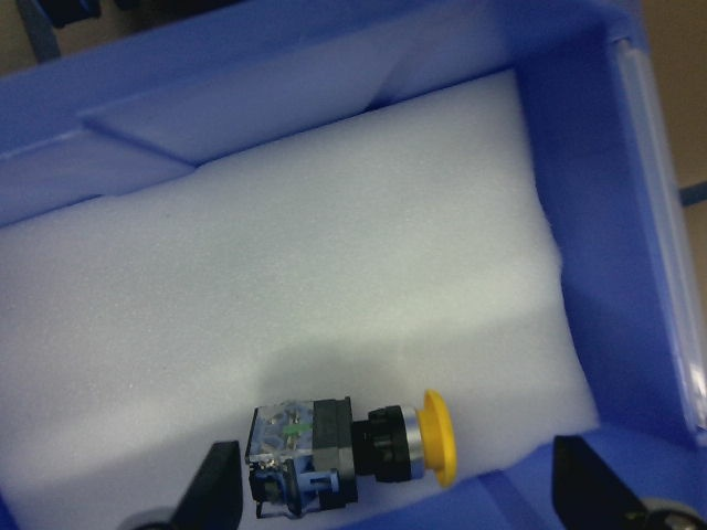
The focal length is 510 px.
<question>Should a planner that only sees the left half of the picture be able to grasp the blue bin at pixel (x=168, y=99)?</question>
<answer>yes</answer>
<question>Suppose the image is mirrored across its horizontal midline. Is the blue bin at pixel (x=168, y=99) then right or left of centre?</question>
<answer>left</answer>
